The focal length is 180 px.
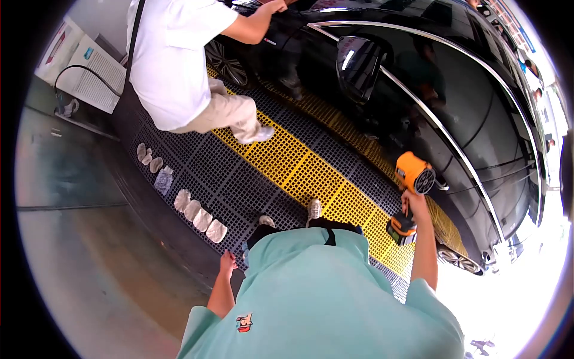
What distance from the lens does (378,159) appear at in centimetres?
142.9

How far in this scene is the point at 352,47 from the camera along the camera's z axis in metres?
0.604

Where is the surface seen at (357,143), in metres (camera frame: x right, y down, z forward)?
(0.521, -0.278, 1.471)

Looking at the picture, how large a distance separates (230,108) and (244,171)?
0.734m

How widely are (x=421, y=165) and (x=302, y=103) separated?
3.976 feet

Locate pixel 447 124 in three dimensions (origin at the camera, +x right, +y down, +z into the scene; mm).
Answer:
(1097, -380, 943)

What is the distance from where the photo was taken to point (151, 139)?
1447 millimetres

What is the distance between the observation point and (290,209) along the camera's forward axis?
1523 mm

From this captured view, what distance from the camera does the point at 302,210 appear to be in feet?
5.058

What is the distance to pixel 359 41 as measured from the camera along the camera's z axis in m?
0.620

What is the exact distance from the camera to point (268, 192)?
150.7 centimetres

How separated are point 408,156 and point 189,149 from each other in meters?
1.665

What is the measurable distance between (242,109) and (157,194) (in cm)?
135.5

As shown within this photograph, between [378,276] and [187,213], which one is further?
[187,213]

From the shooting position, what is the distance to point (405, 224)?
514mm

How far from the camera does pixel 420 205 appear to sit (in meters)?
0.453

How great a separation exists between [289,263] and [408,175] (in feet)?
1.291

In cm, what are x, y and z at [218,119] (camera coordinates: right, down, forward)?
(-37.8, -27.9, 80.5)

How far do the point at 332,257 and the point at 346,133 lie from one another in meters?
1.293
